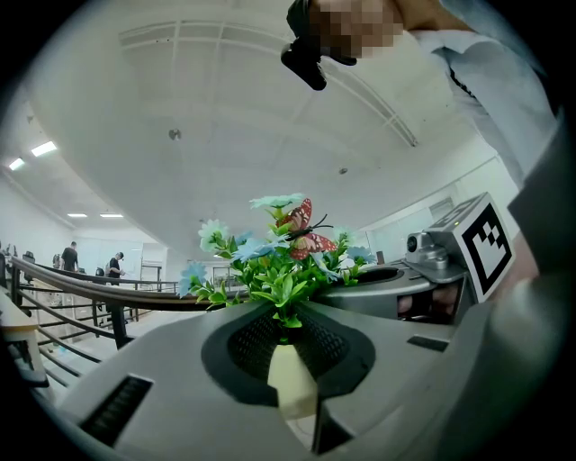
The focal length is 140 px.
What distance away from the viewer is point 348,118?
2066 mm

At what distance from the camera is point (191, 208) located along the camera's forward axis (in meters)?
3.985

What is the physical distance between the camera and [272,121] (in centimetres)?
208.2

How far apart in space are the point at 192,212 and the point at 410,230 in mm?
8135

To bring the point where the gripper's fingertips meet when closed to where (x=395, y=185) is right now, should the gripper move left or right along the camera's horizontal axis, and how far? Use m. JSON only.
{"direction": "right", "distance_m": 3.027}

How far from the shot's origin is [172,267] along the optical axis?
407.2 cm

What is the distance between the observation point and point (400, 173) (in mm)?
3057

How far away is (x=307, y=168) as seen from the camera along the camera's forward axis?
339.3cm

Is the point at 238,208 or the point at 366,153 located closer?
the point at 366,153

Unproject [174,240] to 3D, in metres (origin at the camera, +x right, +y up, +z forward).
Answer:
(-3.885, -0.351, 3.791)

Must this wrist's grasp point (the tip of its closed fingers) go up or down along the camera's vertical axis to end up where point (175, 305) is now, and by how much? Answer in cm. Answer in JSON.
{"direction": "down", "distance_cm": 26.5}

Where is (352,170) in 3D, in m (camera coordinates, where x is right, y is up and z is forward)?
(1.811, 1.726, 3.539)

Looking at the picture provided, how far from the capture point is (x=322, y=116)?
6.757 ft

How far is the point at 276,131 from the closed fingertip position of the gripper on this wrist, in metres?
2.973

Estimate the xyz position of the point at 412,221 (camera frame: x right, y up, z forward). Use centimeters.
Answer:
(474.8, 36.4, 419.6)

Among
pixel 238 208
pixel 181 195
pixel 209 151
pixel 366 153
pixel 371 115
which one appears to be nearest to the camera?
pixel 371 115

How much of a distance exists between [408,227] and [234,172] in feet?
20.574

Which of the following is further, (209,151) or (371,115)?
(209,151)

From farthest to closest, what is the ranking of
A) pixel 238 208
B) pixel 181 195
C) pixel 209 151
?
pixel 238 208 → pixel 181 195 → pixel 209 151

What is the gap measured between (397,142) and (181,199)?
6.172m

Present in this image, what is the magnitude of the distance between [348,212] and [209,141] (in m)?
4.551

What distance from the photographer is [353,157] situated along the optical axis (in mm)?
3060

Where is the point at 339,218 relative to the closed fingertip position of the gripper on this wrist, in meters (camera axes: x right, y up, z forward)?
(1.881, 0.509, 4.819)

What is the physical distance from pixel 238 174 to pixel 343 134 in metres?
2.655

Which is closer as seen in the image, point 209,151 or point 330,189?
point 209,151

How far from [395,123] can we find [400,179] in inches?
66.22

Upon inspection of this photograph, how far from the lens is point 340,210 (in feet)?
15.852
